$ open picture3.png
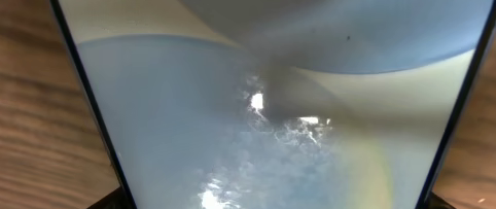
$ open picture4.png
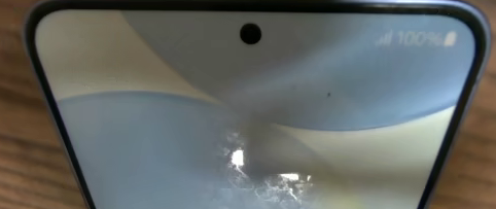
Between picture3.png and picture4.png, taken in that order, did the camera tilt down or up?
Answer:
up
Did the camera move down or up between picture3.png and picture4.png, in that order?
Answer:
up
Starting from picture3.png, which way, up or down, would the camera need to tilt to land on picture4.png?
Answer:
up
